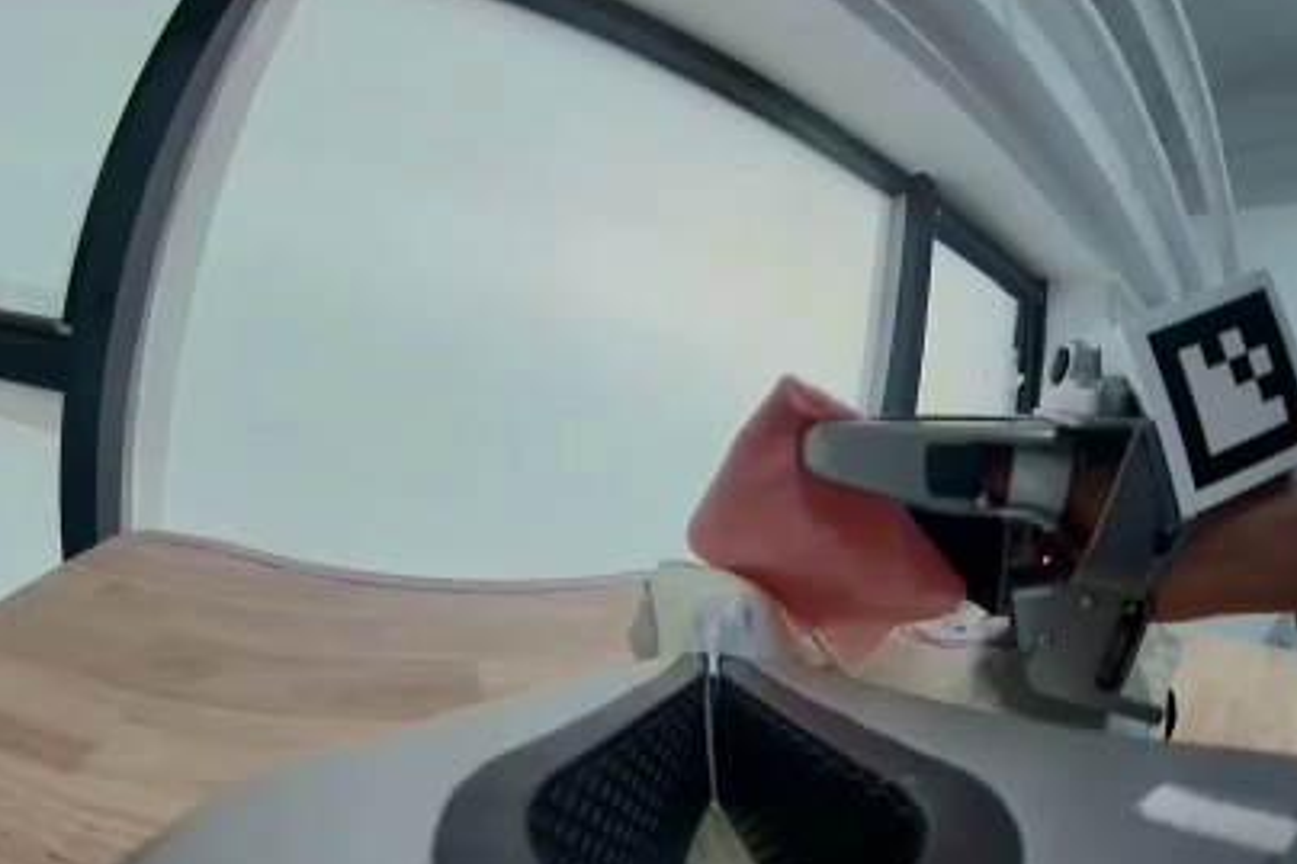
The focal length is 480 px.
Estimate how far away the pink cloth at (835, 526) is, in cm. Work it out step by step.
True size ≈ 12.4 cm
Edge pixels: (730, 451), (949, 608)
Apparent size = √((949 - 730)² + (608 - 451)²) = 269 px
Distance = focal length · true size / apparent size = 480 · 12.4 / 269 = 22.1 cm
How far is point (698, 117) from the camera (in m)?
0.99
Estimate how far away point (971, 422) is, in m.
0.17
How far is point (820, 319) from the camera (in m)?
1.21
